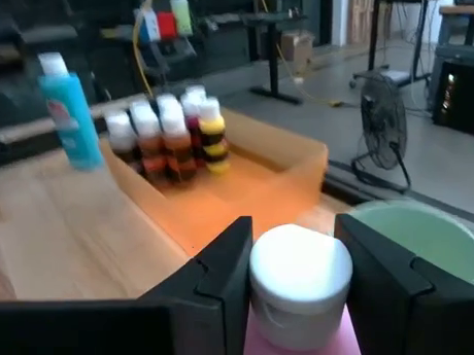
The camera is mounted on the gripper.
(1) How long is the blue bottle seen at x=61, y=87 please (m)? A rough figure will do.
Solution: It's 0.17 m long.
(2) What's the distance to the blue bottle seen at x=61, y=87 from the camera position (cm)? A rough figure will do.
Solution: It's 45 cm away.
